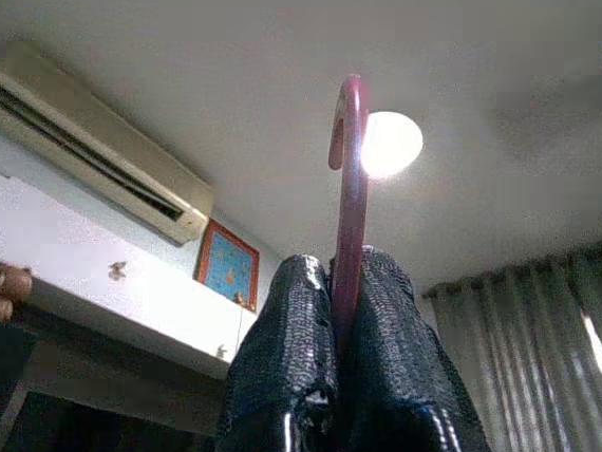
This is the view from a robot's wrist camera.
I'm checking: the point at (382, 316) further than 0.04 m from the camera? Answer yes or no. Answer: Yes
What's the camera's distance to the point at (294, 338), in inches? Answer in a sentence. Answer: The point at (294, 338) sits 2.4 in from the camera.
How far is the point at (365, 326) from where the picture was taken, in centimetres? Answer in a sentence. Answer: Relative to the camera, the point at (365, 326) sits at a depth of 6.7 cm.
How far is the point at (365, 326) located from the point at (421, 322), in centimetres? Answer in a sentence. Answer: The point at (365, 326) and the point at (421, 322) are 1.0 cm apart.
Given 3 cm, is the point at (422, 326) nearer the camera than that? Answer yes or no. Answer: No
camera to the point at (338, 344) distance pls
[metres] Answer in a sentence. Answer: The point at (338, 344) appears at a camera distance of 0.070 m.
